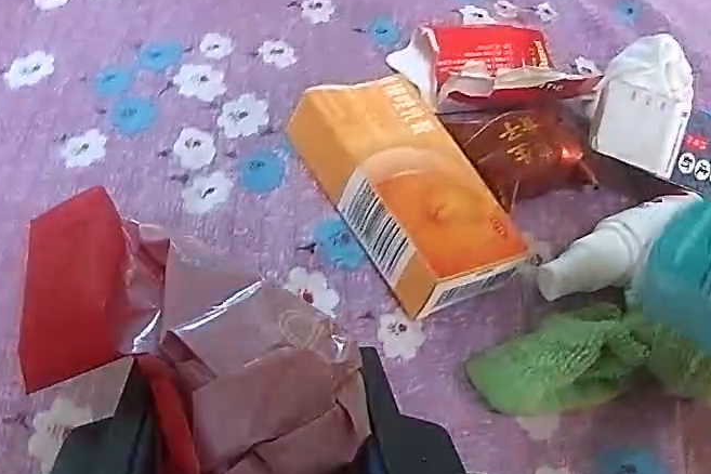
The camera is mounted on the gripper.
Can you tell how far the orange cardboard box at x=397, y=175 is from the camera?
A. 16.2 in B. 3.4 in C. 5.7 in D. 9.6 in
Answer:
D. 9.6 in
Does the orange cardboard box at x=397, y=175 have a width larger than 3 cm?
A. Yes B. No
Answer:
A. Yes
